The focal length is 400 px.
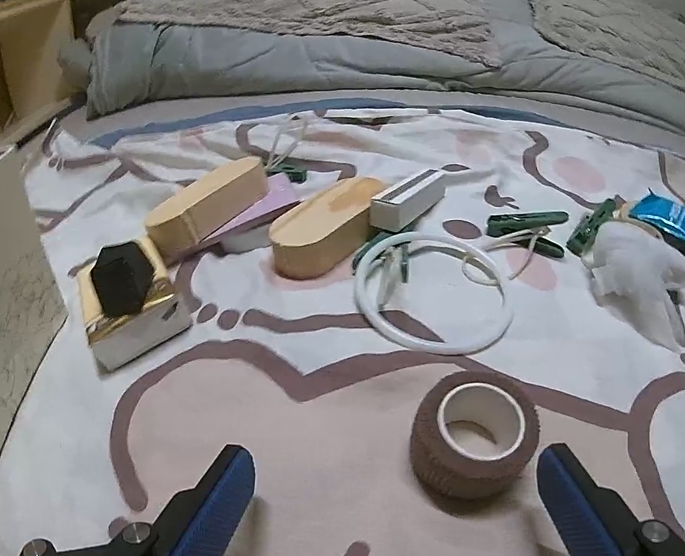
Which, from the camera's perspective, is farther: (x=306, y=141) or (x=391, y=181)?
(x=306, y=141)

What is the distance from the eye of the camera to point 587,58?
0.568 meters

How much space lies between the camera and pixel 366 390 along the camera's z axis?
0.157 m

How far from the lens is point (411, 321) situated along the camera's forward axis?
0.616 feet

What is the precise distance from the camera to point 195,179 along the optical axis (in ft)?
1.023

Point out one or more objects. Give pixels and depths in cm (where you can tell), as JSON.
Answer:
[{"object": "brown bandage roll", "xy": [476, 443]}, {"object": "white ring", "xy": [433, 293]}, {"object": "blue packet", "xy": [674, 219], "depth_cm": 22.2}]

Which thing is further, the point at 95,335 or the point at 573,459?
the point at 95,335

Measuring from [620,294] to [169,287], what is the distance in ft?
0.774

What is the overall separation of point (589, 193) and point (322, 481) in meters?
0.301

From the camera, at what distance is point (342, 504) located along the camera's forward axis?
0.120 m

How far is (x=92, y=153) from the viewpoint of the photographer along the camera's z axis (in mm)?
339

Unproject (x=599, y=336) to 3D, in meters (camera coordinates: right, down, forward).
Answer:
(0.129, 0.026, 0.171)

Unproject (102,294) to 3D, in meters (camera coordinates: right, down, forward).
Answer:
(-0.115, 0.003, 0.168)

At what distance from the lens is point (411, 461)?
5.15 inches

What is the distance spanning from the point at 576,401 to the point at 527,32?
738mm

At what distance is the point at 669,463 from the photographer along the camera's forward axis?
0.368 feet

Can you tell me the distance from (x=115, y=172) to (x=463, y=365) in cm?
34.8

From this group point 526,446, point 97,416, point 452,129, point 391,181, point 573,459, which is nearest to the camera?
point 573,459
